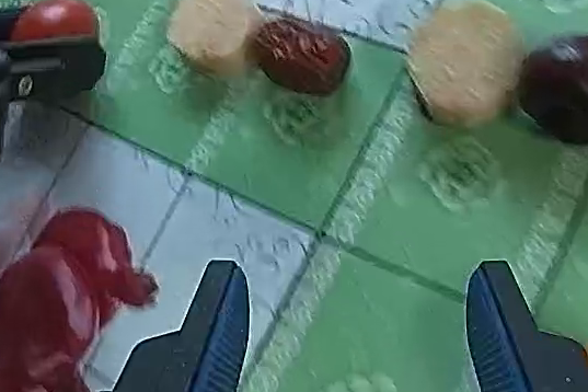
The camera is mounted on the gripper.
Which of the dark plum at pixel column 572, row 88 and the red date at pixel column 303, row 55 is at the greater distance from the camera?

The red date

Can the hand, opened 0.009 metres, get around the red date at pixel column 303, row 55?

No

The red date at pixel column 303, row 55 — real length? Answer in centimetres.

3.0 centimetres

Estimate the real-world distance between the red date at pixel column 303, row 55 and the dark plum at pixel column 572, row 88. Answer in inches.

2.9 inches

